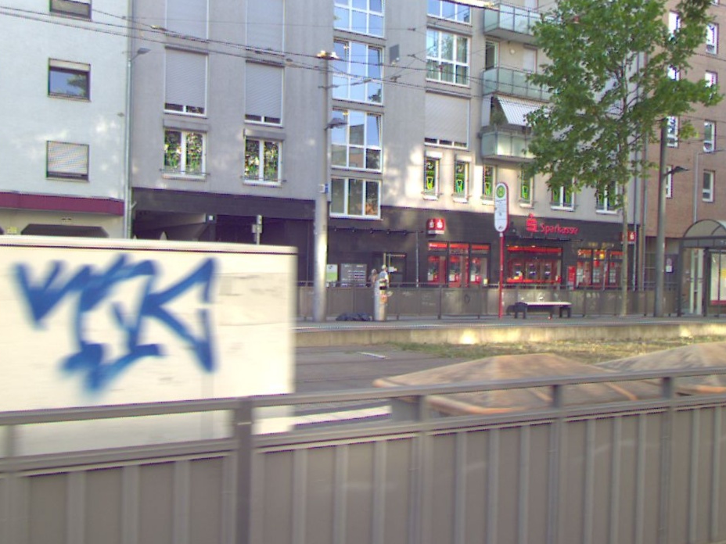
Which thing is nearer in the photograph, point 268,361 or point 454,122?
point 268,361

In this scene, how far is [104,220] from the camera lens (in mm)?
27087

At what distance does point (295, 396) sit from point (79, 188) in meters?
26.0

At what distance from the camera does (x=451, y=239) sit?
119ft

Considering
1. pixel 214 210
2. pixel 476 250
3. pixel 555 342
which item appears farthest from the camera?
pixel 476 250

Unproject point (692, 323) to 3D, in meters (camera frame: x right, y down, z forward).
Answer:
(9.06, 1.39, 22.12)

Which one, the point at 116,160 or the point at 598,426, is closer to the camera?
the point at 598,426

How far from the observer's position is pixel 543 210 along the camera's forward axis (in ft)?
130

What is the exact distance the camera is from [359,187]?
33.4 metres

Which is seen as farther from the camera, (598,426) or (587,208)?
(587,208)

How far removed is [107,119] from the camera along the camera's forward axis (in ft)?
88.9

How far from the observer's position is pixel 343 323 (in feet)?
60.6

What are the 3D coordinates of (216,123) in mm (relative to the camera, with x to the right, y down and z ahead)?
(-5709, -5526, 29449)

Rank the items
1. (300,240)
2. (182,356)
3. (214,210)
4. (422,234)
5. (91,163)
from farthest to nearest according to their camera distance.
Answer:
(422,234)
(300,240)
(214,210)
(91,163)
(182,356)

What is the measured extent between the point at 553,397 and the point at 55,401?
2.46m

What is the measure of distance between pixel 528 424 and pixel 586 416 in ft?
1.35

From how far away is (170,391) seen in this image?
256 cm

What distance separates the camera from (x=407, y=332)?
655 inches

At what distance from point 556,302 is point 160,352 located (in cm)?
2183

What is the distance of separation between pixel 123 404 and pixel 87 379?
14 cm

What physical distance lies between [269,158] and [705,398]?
105 feet

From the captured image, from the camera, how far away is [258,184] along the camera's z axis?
30.6 m

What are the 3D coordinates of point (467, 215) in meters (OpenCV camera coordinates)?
(4.83, -2.58, 36.79)
